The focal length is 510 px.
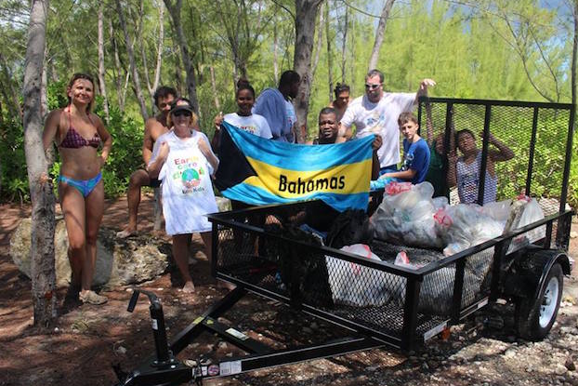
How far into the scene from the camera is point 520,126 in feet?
15.4

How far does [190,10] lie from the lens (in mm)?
23530

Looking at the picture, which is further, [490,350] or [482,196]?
[482,196]

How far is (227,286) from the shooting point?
200 inches

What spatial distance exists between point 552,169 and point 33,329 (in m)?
4.88

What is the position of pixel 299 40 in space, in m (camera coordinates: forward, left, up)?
(6.66, -0.14, 1.97)

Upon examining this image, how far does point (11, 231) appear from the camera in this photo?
25.3 feet

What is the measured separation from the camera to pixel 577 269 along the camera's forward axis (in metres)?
5.89

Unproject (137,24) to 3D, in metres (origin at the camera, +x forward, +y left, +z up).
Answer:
(20.58, 5.96, 6.64)

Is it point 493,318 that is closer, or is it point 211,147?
point 493,318

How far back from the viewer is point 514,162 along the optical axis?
15.9 feet

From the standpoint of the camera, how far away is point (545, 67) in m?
26.2

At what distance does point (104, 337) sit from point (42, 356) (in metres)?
0.46

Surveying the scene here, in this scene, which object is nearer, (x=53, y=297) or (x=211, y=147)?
(x=53, y=297)

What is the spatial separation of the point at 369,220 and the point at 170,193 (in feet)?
5.87

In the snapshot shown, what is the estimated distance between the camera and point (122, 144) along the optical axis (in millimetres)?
10999

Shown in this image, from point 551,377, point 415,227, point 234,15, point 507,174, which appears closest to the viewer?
point 551,377

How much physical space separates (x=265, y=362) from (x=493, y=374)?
5.68 ft

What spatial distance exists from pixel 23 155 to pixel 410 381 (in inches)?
350

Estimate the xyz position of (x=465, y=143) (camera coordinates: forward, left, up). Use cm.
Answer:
(471, -163, 46)

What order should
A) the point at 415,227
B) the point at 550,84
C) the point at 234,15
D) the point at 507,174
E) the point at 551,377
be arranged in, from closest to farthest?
the point at 551,377 → the point at 415,227 → the point at 507,174 → the point at 234,15 → the point at 550,84

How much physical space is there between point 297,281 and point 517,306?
168 centimetres

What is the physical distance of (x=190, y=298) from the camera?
490cm
